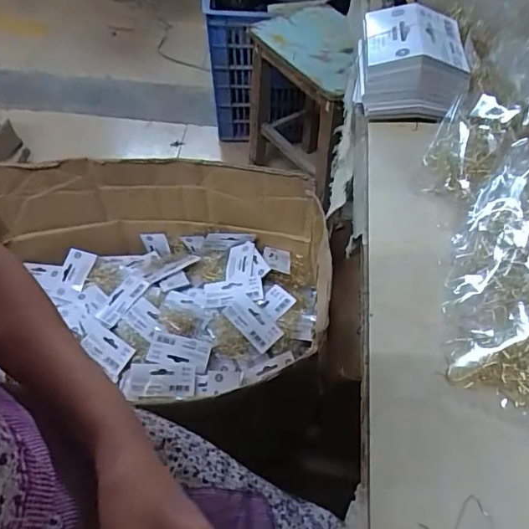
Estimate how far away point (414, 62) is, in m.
0.46
